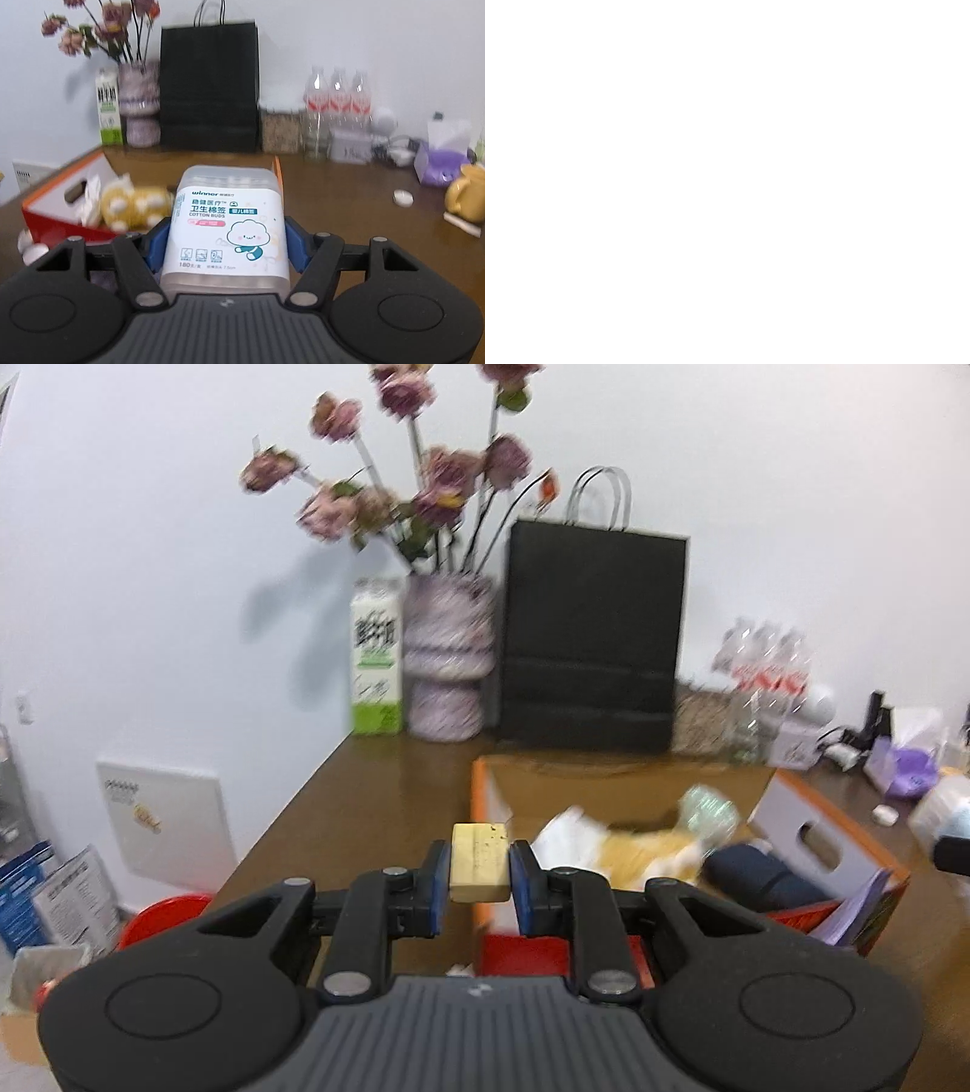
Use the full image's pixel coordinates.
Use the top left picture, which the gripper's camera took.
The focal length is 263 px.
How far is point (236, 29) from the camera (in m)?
0.564
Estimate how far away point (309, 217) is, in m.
0.384
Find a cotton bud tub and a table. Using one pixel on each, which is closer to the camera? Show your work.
Cotton bud tub: pixel (227, 222), depth ≈ 11.2 cm
Table: pixel (350, 187), depth ≈ 47.3 cm
Comparison: 11.2 < 47.3
Answer: cotton bud tub
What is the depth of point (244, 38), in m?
0.567
